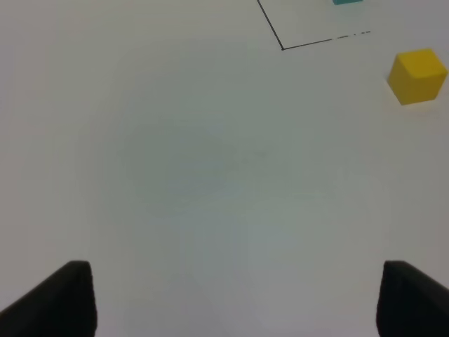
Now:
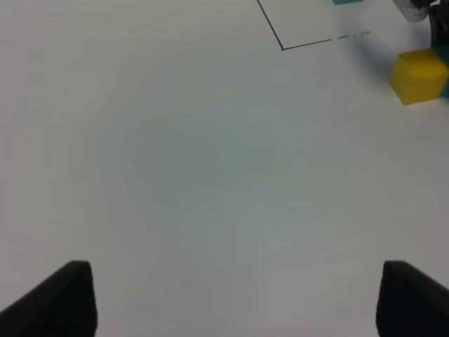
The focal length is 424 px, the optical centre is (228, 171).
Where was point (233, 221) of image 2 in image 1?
[232, 220]
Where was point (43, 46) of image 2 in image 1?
[45, 47]
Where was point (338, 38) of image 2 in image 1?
[338, 38]
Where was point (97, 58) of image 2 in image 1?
[98, 59]
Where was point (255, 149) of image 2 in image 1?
[254, 149]
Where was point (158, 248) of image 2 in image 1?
[158, 247]
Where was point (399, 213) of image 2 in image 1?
[397, 213]
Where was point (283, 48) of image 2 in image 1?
[283, 48]
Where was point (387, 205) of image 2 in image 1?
[386, 204]
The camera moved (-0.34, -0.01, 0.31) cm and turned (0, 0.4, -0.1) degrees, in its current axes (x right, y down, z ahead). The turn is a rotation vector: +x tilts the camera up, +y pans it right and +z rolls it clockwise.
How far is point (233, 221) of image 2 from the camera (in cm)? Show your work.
Same point in image 1: (232, 220)
Lens distortion: small
With the camera's turn undone = (232, 220) rotated by (0, -0.4, 0.1) degrees = (229, 220)
Disparity in x = 229 − 233 = -4 px, too small to triangulate
Estimated depth ≈ 36.9 cm
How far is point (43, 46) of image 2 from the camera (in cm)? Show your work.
Same point in image 1: (45, 47)
Lens distortion: small
With the camera's turn undone = (45, 47) rotated by (0, -0.4, 0.1) degrees = (42, 46)
Disparity in x = 42 − 43 = -1 px, too small to triangulate
Estimated depth ≈ 53.4 cm
